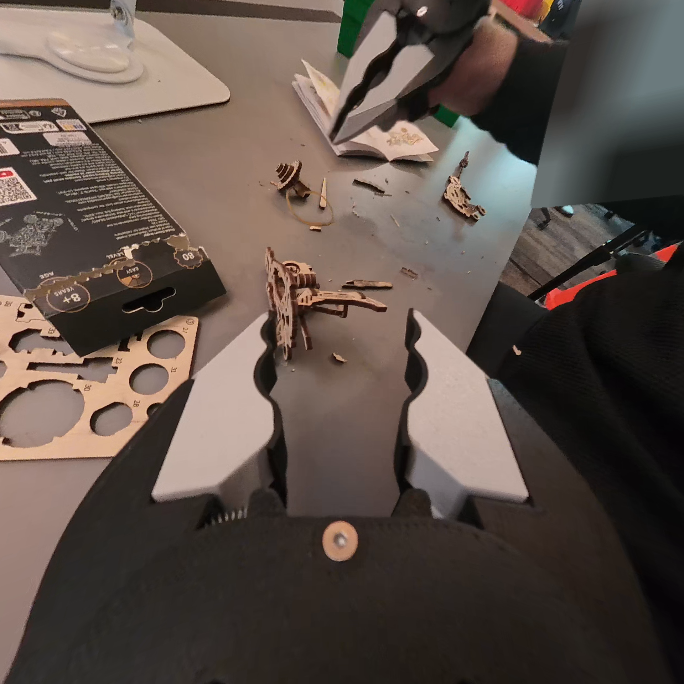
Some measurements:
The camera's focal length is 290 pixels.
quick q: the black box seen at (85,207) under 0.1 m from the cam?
no
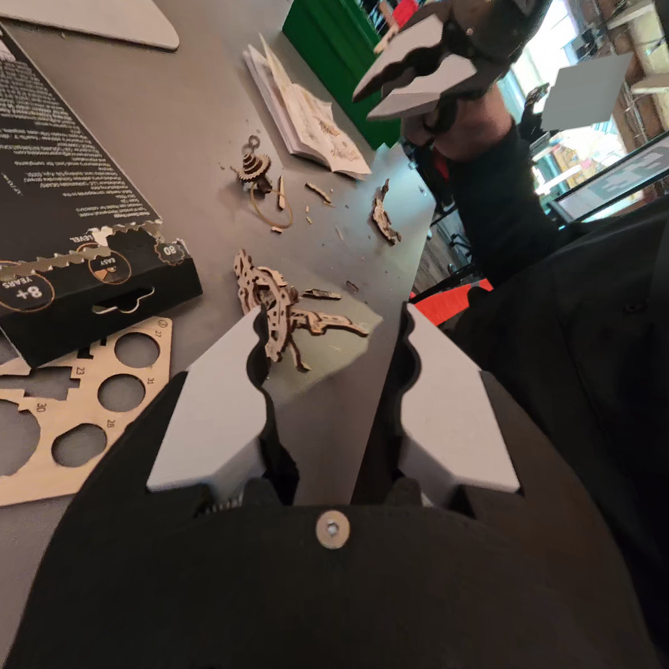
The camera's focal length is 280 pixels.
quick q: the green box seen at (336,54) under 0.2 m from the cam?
no
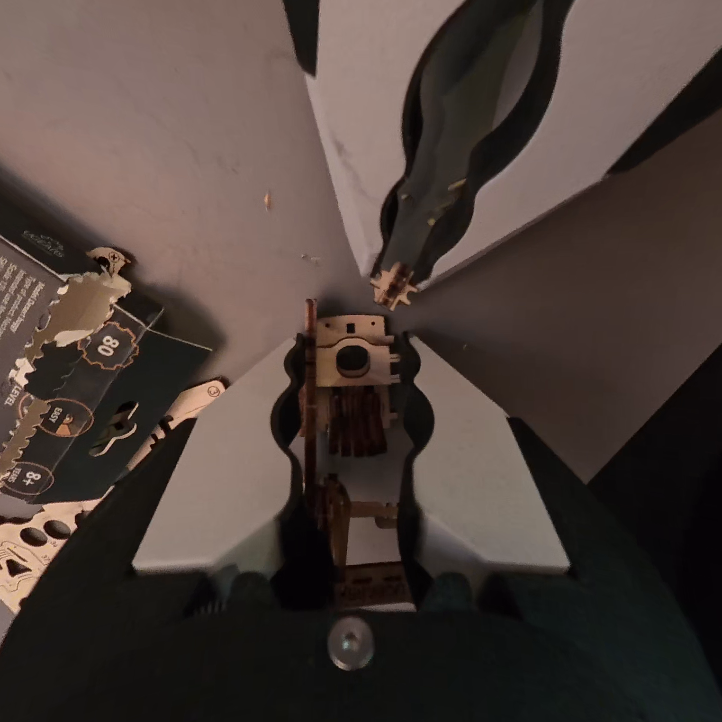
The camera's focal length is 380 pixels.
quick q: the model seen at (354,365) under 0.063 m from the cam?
no
